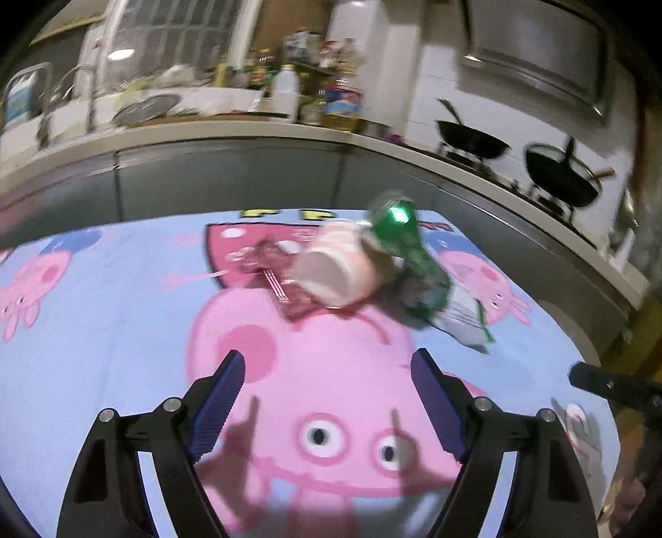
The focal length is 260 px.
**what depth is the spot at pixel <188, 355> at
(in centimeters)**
Roughly 15.3 cm.

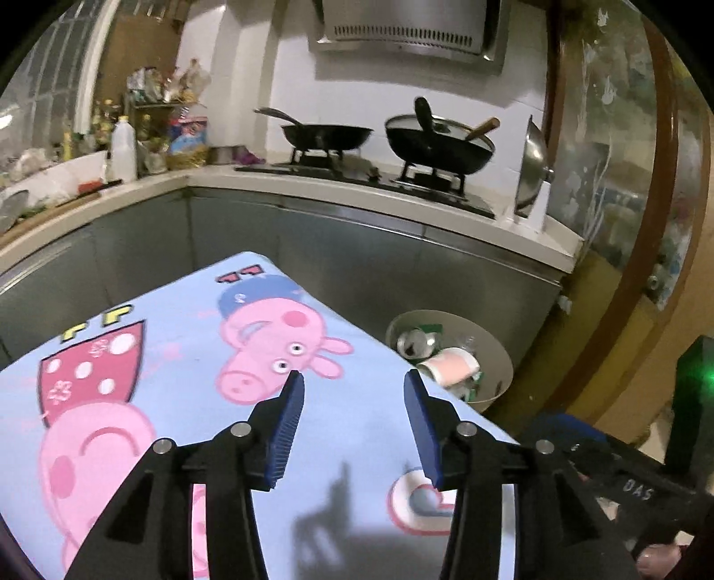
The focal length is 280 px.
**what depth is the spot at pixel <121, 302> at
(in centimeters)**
Roughly 60.9 cm.

